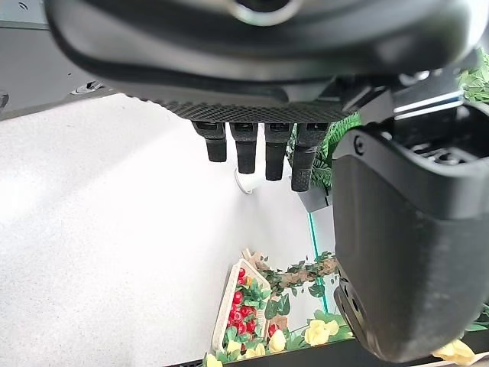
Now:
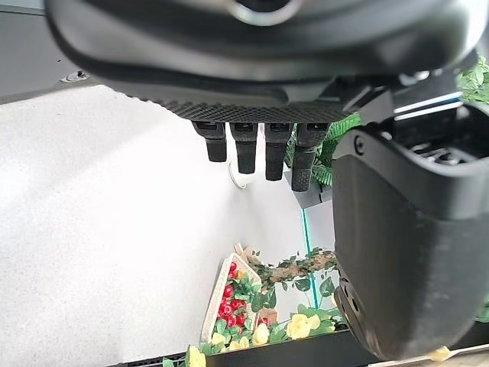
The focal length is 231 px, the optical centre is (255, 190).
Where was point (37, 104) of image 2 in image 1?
[49, 116]
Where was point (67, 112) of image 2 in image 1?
[77, 124]
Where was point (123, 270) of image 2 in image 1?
[134, 278]
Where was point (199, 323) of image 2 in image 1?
[209, 330]
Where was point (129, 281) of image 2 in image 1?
[140, 289]
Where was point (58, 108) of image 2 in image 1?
[68, 120]
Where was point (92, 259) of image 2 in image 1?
[104, 268]
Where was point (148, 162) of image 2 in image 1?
[156, 170]
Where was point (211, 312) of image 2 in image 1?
[221, 319]
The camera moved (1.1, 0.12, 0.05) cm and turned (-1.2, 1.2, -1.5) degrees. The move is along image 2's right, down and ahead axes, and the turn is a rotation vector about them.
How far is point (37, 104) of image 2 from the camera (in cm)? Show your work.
In image 1: (49, 116)
Lens distortion: small
With the camera's turn undone = (49, 116) rotated by (1.2, -1.2, 1.5) degrees = (41, 104)
Disparity in x = 41 - 37 = 4 px, too small to triangulate
Depth: about 74.5 cm
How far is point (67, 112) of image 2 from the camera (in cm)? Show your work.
In image 1: (77, 124)
Lens distortion: small
With the camera's turn undone = (77, 124) rotated by (1.2, -1.2, 1.5) degrees = (70, 113)
Disparity in x = 70 - 67 = 3 px, too small to triangulate
Depth: about 83.2 cm
